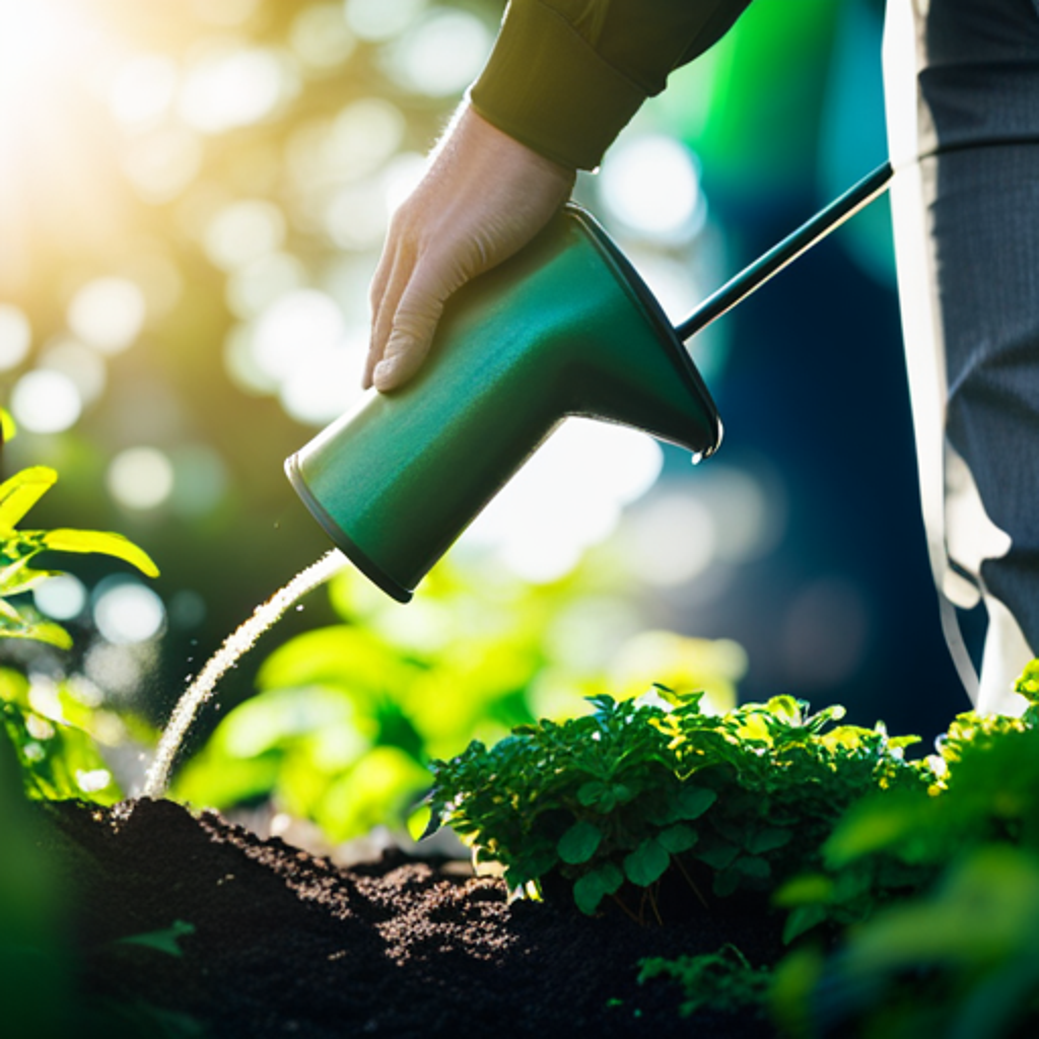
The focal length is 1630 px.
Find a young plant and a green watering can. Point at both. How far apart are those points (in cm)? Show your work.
Young plant: pixel (666, 794), depth ≈ 93.7 cm
Green watering can: pixel (522, 392), depth ≈ 97.2 cm
Offset in the image plane ≈ 24.7 cm
Depth offset = 97.2 - 93.7 = 3.5 cm
Distance = √(offset in the image plane² + depth offset²) = √(24.7² + 3.5²) = 24.9 cm
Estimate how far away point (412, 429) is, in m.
0.976
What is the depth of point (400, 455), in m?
0.974
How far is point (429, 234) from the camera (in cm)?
99.3
